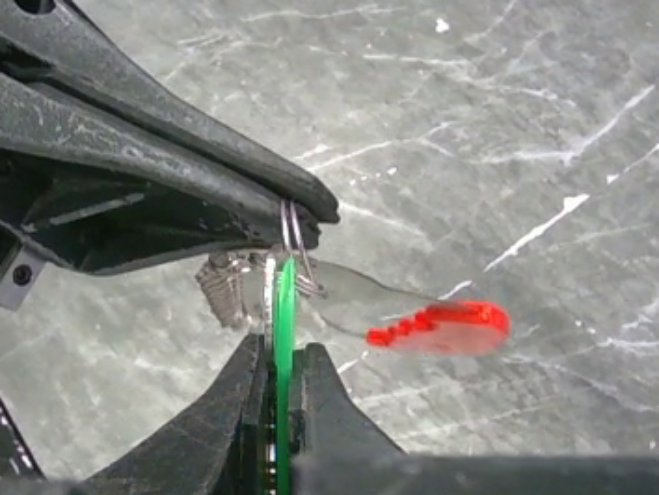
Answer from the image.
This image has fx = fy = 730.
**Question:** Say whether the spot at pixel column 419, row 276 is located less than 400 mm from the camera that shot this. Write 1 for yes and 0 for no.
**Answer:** 0

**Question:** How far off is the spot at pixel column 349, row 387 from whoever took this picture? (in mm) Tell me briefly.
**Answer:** 501 mm or so.

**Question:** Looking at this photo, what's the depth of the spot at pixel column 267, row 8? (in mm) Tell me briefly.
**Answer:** Approximately 601 mm.

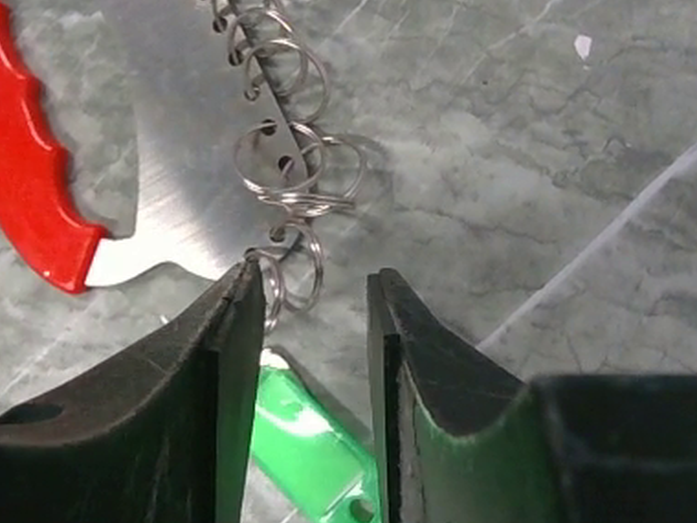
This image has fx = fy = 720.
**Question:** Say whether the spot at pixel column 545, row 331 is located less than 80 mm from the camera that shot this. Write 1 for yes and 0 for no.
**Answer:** 0

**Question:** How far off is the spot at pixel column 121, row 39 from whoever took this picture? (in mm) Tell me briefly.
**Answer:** 189 mm or so.

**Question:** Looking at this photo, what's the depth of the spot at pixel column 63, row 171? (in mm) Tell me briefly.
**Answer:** Approximately 194 mm.

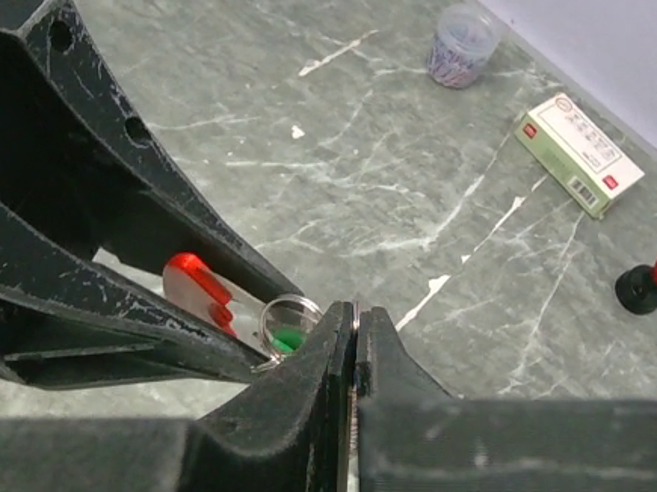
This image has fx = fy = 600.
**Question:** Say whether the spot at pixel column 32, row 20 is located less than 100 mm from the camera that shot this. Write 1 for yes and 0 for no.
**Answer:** 0

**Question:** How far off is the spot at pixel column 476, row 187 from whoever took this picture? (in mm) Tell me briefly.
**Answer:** 525 mm or so.

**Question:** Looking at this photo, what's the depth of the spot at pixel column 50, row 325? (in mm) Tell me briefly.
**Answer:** Approximately 173 mm.

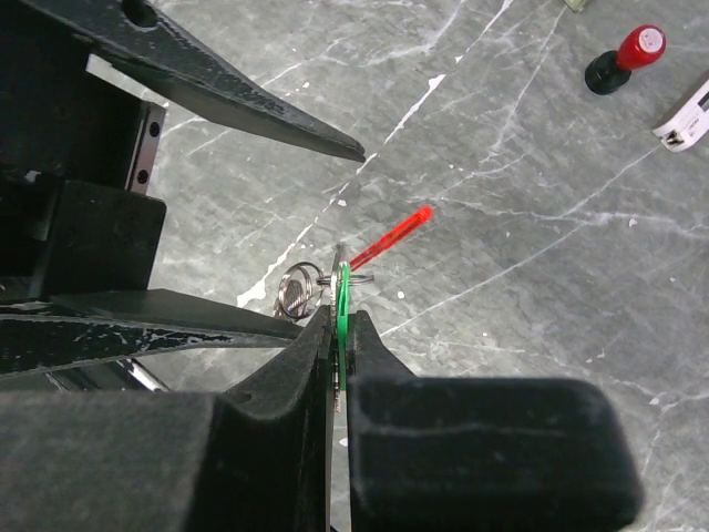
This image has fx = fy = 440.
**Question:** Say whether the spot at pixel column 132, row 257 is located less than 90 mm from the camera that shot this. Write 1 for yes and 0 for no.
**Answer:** 0

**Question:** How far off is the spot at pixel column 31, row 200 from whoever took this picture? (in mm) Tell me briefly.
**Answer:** 140 mm or so.

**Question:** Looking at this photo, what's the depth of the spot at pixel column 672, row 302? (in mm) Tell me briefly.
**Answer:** Approximately 470 mm.

